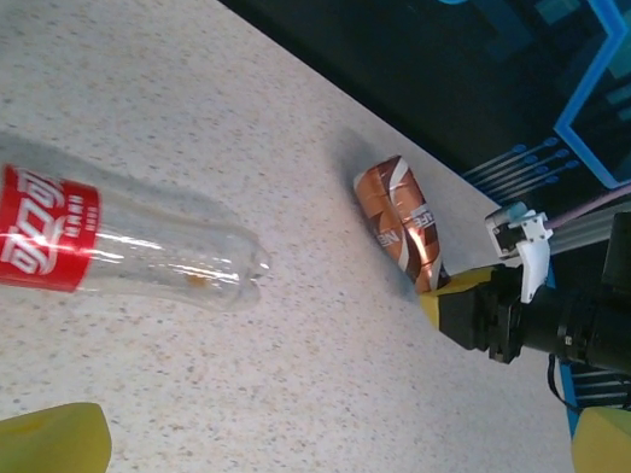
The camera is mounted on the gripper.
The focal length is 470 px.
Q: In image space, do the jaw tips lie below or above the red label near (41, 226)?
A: below
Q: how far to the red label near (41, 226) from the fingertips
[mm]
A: 201 mm
